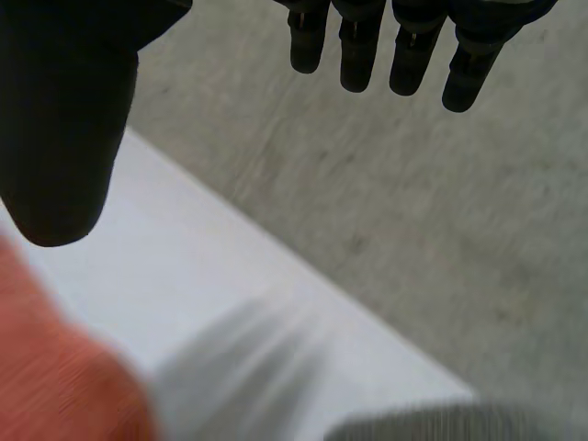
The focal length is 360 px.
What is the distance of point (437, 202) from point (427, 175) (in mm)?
37

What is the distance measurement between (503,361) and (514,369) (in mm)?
16

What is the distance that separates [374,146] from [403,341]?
27.1 cm

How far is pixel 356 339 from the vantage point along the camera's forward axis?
1.420ft

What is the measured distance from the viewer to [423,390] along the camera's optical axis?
16.37 inches

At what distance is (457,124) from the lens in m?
0.456

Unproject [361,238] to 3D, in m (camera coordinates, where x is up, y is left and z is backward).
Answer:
(-0.030, -0.101, -0.517)

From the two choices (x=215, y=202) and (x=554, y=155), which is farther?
(x=215, y=202)

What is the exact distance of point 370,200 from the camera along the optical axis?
19.97 inches

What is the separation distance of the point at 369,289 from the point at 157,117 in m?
0.461

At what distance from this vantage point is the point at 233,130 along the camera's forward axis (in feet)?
1.903

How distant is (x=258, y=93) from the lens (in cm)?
55.8

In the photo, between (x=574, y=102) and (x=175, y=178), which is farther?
(x=175, y=178)

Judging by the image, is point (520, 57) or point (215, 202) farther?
point (215, 202)

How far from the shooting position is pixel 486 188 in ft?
1.480

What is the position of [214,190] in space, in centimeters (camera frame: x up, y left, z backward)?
(4.5, 12.6, -60.2)

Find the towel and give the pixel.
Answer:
(55, 376)

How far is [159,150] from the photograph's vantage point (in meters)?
0.636
